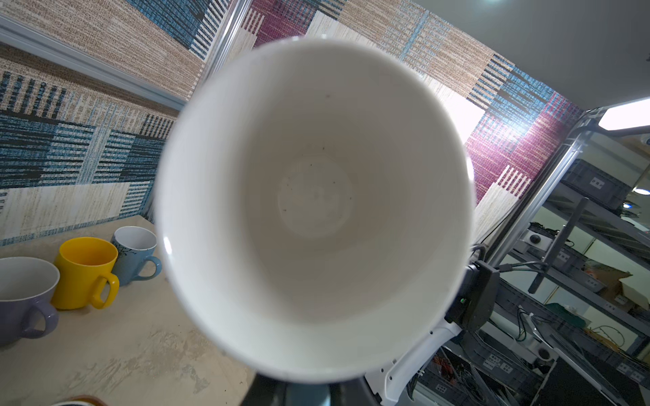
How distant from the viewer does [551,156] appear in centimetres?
65.1

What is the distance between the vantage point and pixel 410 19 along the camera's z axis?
0.631 meters

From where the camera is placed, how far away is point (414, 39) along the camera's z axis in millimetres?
637

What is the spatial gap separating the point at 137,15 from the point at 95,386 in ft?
2.105

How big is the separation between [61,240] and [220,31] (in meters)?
0.663

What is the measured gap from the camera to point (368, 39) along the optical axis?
651mm

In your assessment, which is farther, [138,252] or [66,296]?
[138,252]

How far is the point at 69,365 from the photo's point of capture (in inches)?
13.79

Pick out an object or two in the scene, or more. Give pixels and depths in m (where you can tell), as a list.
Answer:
- blue-grey mug (135, 253): 0.475 m
- lilac mug (24, 295)
- yellow mug (84, 272): 0.393 m

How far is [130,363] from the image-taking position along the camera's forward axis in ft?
1.300

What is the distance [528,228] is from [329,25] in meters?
0.804

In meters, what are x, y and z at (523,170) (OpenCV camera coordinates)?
(0.617, -0.071, 0.661)

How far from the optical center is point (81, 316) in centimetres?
41.5

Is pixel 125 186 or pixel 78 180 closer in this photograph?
pixel 78 180

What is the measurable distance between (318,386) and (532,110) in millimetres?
885

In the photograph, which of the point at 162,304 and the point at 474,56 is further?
the point at 474,56

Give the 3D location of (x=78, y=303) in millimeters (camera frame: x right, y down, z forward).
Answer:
(-424, 184, 412)

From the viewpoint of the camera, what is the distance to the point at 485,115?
0.647 meters
